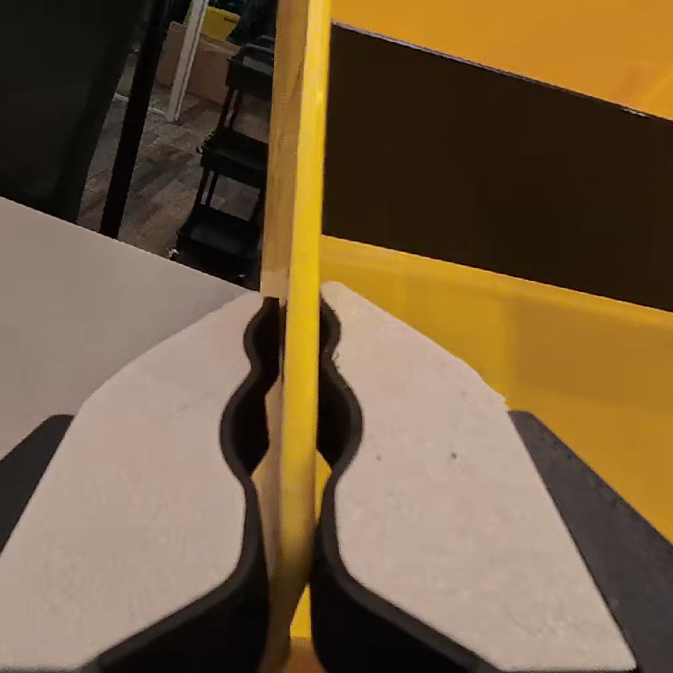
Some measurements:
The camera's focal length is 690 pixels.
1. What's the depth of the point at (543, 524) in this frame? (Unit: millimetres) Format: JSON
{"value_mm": 79}
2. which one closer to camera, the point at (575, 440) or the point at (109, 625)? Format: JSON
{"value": "point at (109, 625)"}
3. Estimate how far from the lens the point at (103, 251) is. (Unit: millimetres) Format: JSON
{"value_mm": 668}
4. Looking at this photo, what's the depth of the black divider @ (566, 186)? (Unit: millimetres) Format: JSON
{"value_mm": 219}
